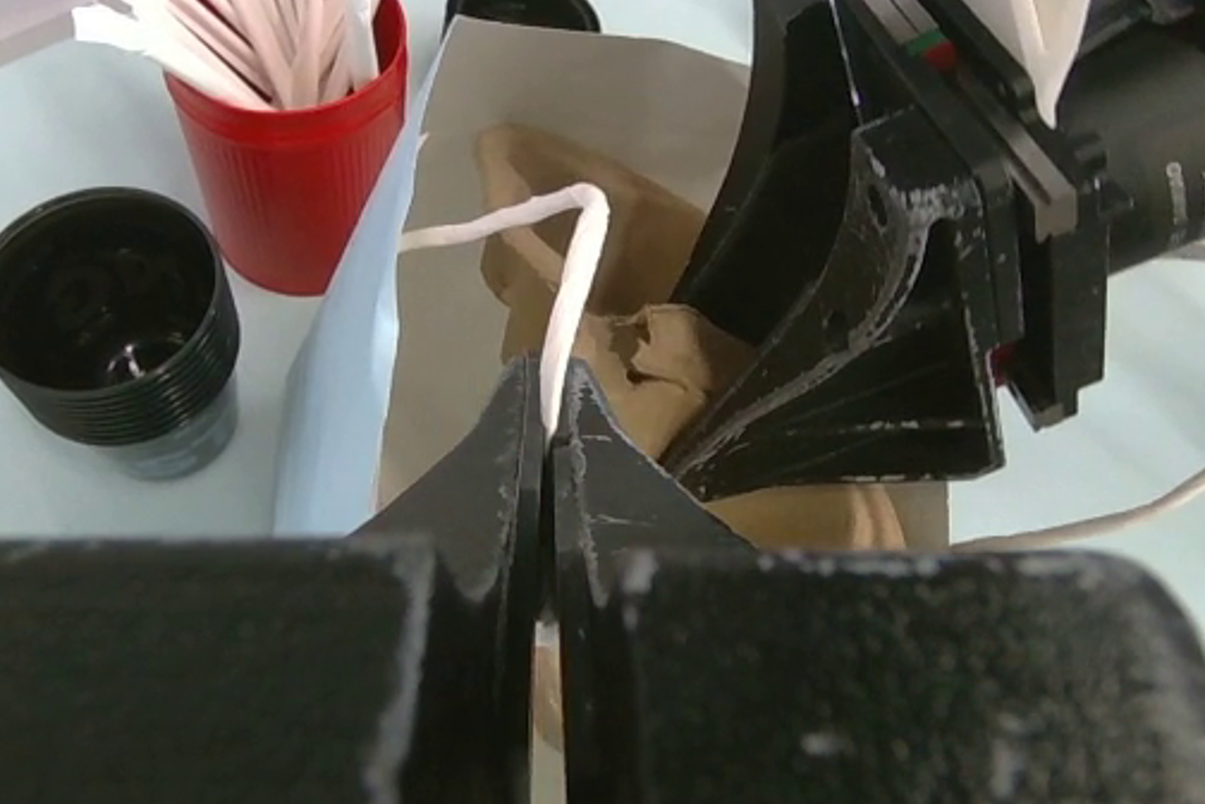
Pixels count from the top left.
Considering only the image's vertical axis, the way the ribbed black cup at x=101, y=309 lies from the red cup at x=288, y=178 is down.
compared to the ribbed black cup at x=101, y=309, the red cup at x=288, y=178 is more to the right in this shot.
